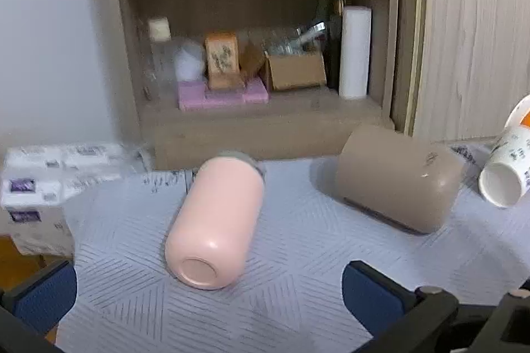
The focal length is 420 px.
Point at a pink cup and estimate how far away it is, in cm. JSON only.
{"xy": [214, 221], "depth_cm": 29.7}
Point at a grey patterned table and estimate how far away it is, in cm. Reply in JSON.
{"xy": [200, 314], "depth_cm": 28.8}
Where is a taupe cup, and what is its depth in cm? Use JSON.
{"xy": [395, 184], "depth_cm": 31.8}
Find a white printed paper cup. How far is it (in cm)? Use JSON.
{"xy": [515, 165], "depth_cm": 32.0}
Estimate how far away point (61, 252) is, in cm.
93.9
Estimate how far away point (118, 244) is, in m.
0.36
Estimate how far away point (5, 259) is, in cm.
133.0
